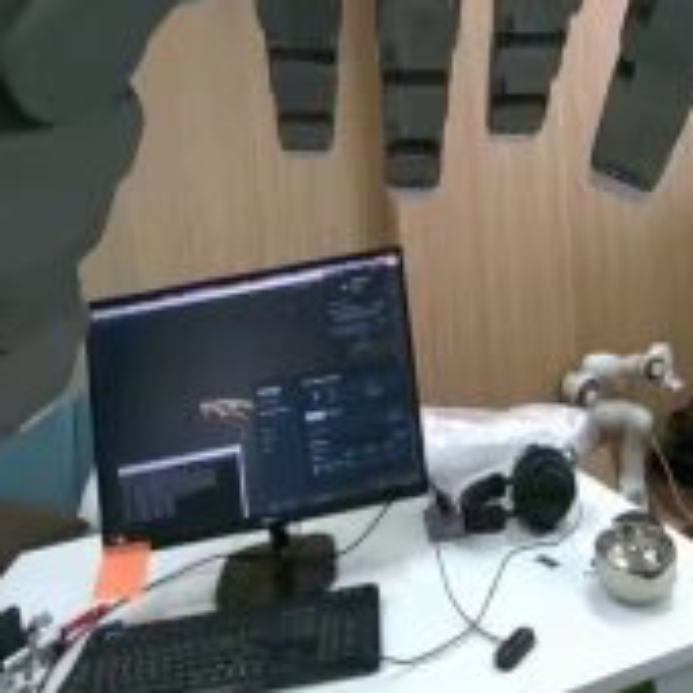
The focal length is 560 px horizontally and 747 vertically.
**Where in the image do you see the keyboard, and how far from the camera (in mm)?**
(230, 650), 797 mm

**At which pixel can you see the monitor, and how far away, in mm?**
(262, 401), 948 mm

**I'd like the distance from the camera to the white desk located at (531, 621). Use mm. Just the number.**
761

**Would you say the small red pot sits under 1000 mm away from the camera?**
not visible

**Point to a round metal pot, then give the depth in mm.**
(633, 560), 756 mm

